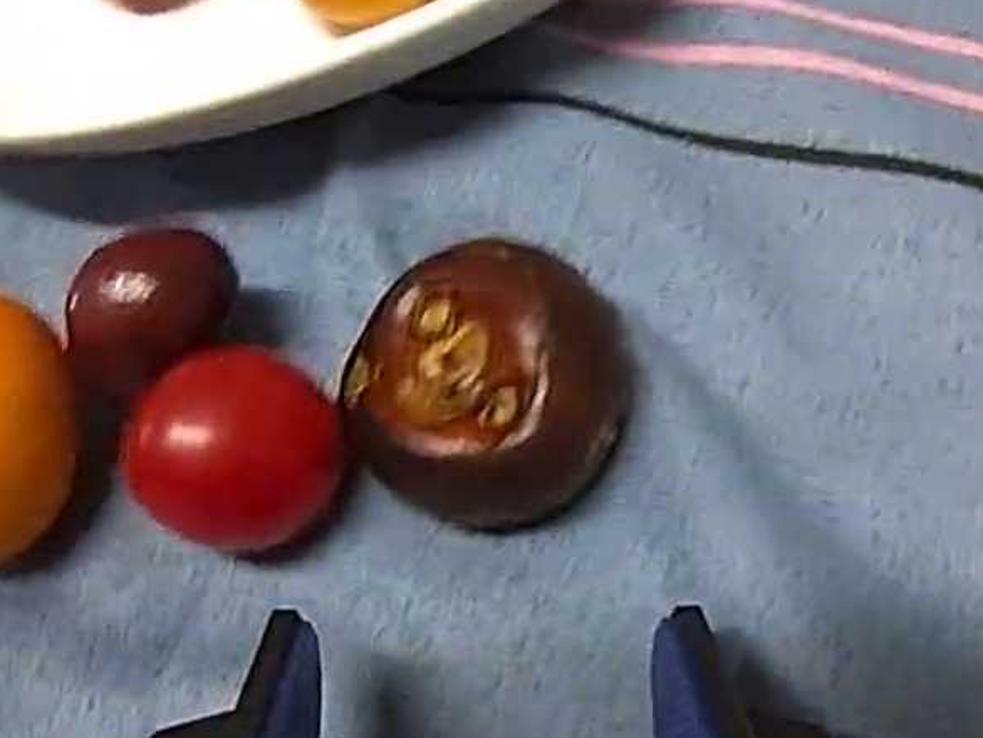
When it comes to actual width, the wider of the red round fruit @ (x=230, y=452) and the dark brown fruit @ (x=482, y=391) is the dark brown fruit.
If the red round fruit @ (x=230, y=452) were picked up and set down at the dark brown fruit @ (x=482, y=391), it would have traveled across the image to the right.
